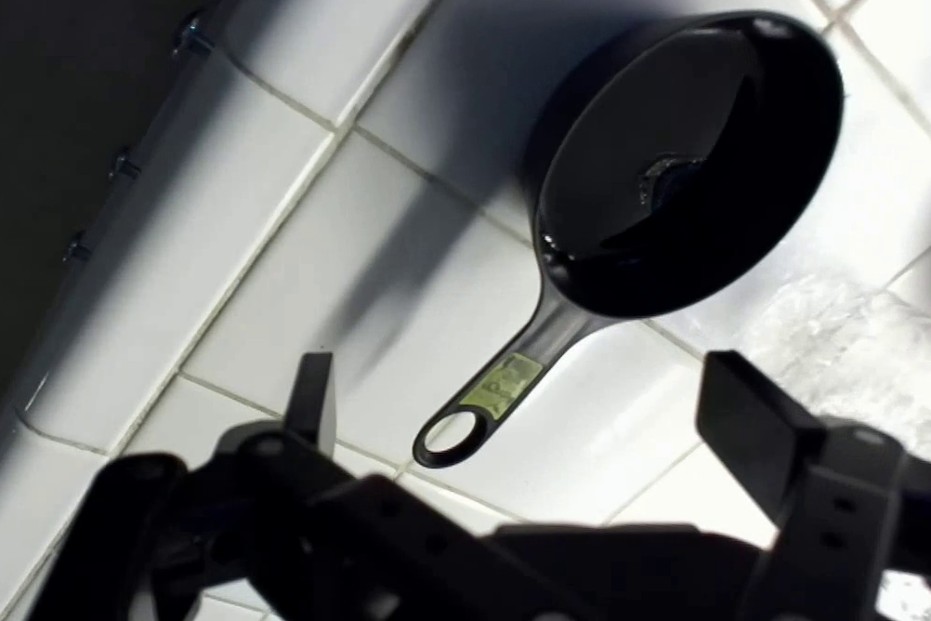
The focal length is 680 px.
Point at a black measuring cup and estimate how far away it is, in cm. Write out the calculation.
Position in the image: (775, 174)
Edge pixels: (538, 125), (663, 314)
Apparent size = √((663 - 538)² + (314 - 125)²) = 227 px
True size ≈ 6.8 cm
Depth = focal length · true size / apparent size = 680 · 6.8 / 227 = 20.4 cm
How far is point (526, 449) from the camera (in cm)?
29.9
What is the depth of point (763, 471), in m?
0.133
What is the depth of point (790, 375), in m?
0.295
